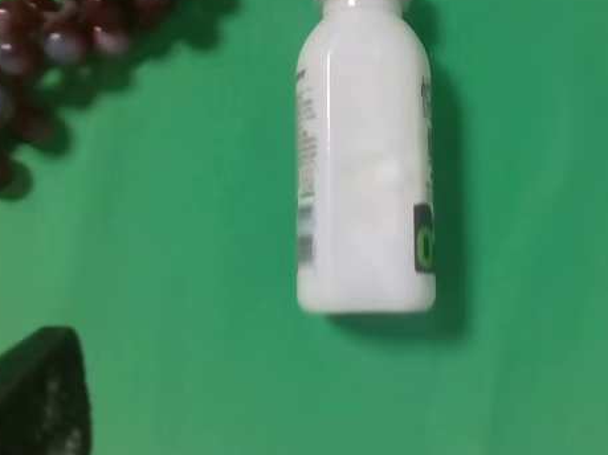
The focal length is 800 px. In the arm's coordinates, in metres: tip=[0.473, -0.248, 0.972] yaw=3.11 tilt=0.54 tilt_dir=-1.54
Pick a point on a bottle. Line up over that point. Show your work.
Bottle: pixel (366, 236)
Going straight down, the gripper lands at: (391, 306)
Offset right in the picture: about -0.009 m
Offset up in the picture: about 0.027 m
Picture right, in the arm's axes = (cos(yaw), sin(yaw)) = (cos(3.11), sin(3.11)) = (-1.000, 0.032)
Picture up, in the arm's axes = (-sin(yaw), cos(yaw)) = (-0.032, -1.000)
Move = offset right * picture right + offset up * picture up = -0.009 * (-1.000, 0.032) + 0.027 * (-0.032, -1.000) = (0.008, -0.027) m
Target = tip + move = (0.473, -0.248) + (0.008, -0.027) = (0.481, -0.275) m
Distance to move = sqrt(0.008^2 + (-0.027)^2) = 0.028 m
Already lined up (within 0.02 m)? 0.028 >= 0.02, so no
